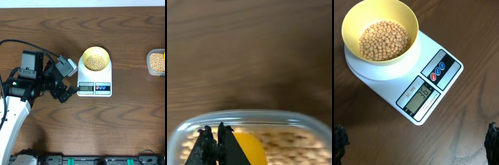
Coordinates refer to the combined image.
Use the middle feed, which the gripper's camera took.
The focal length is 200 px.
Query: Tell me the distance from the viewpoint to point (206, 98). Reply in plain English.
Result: Around 274 millimeters.
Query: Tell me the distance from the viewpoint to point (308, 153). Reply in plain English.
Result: Around 180 millimeters.
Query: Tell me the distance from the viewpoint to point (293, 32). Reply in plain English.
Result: Around 265 millimeters.
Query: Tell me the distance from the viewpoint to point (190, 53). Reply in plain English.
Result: Around 298 millimeters.
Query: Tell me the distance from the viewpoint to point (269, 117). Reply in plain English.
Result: Around 176 millimeters.
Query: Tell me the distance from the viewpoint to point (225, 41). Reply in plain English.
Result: Around 287 millimeters.
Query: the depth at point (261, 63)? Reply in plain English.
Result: Roughly 266 millimeters.
